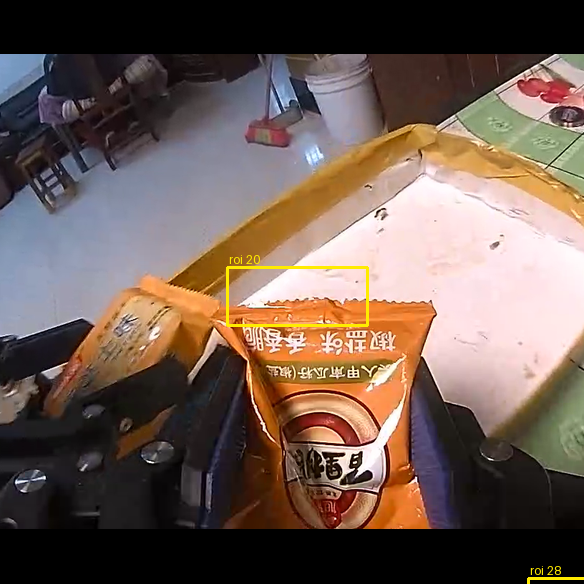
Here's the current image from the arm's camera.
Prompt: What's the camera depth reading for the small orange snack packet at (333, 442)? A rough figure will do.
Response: Maybe 10 cm.

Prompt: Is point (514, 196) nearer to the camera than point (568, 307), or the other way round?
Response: point (568, 307)

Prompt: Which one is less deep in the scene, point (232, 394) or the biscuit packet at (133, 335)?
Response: Point (232, 394) sits closer.

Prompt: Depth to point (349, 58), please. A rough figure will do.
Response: Roughly 177 cm from the viewpoint.

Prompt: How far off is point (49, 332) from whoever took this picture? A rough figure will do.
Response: It's roughly 20 cm from the lens.

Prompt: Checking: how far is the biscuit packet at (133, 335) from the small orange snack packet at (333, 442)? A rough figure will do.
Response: About 12 cm apart.

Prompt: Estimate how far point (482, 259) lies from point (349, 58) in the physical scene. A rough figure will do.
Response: It's about 184 cm.

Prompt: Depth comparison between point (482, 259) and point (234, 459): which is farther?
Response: Point (482, 259) is deeper.

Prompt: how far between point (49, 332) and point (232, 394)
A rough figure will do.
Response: My estimate is 15 cm.

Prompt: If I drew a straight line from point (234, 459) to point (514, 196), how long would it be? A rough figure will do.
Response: approx 23 cm

